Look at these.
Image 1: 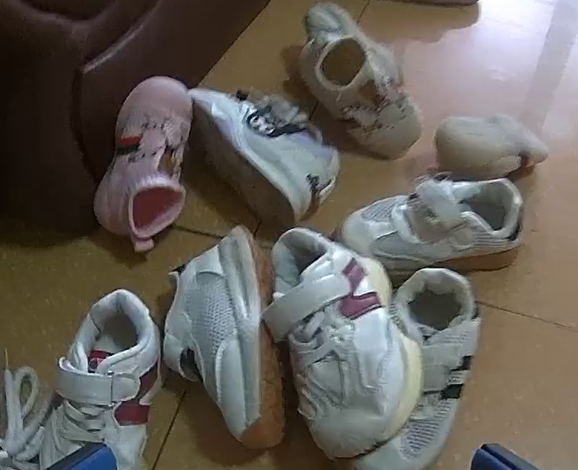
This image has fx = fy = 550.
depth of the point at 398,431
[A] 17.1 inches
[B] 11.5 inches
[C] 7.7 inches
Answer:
B
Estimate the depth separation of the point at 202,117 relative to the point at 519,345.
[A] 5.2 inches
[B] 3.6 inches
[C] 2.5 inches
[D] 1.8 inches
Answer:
C
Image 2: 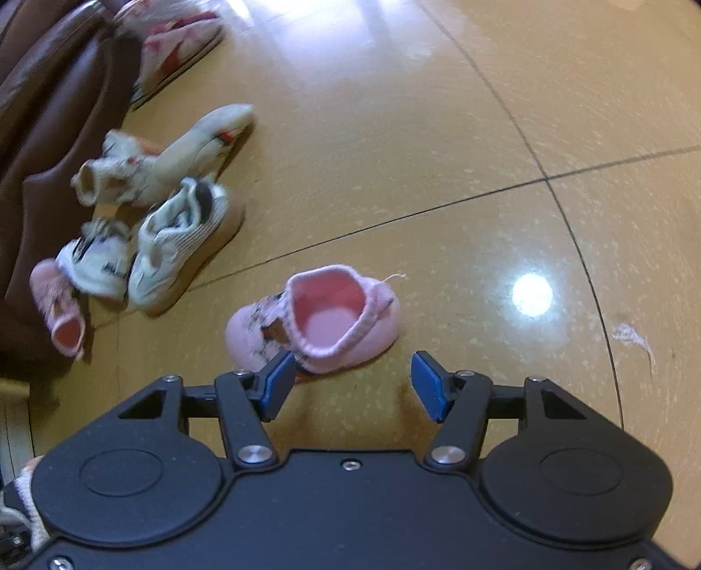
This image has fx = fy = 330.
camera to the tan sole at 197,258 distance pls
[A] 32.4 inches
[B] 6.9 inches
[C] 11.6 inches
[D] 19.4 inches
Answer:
C
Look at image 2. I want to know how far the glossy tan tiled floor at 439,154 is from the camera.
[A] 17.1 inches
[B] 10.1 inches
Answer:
B
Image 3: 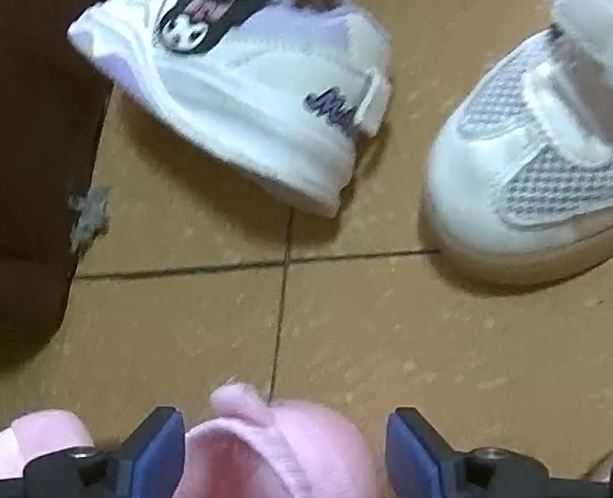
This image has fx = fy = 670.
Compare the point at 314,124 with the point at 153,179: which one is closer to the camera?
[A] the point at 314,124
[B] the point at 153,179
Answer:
A
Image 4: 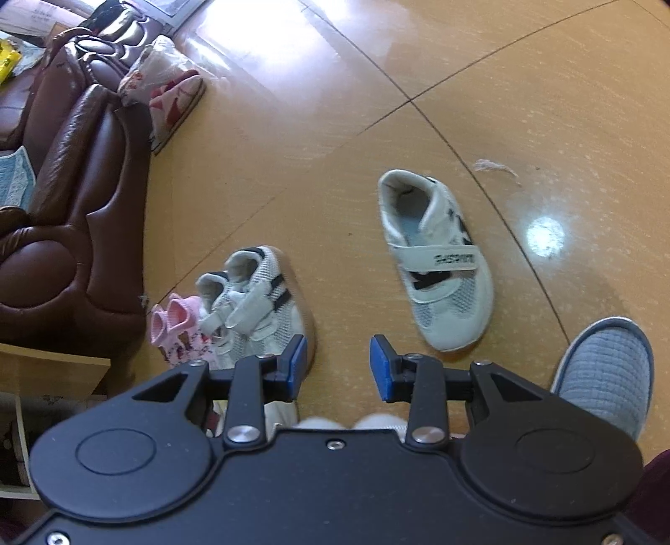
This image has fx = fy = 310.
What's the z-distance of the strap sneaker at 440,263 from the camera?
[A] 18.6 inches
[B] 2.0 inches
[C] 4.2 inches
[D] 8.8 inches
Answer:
D
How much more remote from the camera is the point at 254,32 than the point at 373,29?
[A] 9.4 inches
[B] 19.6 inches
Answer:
A
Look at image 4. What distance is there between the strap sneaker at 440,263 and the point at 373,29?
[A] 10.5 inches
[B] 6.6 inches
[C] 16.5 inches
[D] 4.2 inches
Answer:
C
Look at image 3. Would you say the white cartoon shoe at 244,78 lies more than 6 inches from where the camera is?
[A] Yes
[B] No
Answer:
A
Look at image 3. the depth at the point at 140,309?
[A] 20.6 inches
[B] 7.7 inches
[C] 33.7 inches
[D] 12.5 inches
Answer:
D
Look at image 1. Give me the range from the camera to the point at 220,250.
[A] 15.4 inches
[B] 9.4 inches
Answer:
A
